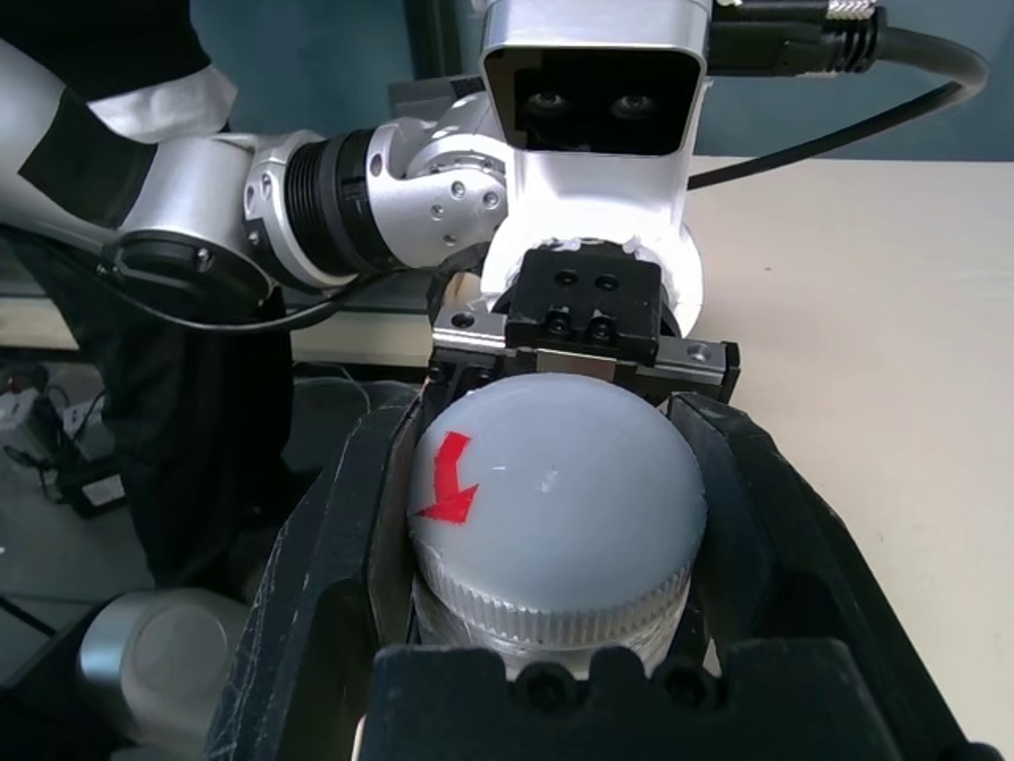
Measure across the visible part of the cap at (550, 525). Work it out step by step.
Actual span ≈ 4.9 cm
Endpoints: (409, 525), (704, 525)
Apparent span = 704 − 409 = 295 px
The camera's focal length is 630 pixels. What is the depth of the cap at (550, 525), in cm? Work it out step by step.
Depth = focal length × actual span ÷ apparent span = 630 × 4.9 ÷ 295 = 10.5 cm
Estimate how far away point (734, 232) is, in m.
0.534
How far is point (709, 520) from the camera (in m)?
0.106
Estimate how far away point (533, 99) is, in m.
0.150
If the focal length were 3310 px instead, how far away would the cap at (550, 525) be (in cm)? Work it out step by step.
Depth = focal length × actual span ÷ apparent span = 3310 × 4.9 ÷ 295 = 55.0 cm
